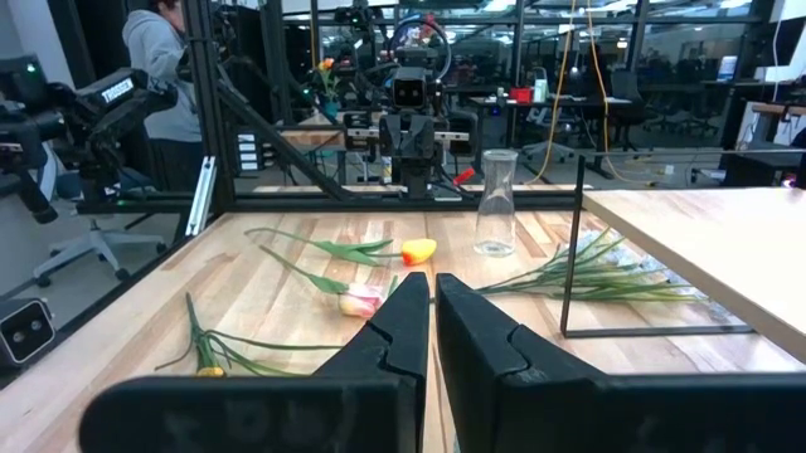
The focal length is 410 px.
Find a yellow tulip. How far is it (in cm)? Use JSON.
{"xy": [418, 249], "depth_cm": 56.6}
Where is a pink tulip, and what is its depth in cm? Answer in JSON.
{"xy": [362, 300], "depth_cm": 44.3}
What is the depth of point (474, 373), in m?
0.073
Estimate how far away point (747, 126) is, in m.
3.324
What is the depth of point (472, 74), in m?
3.903
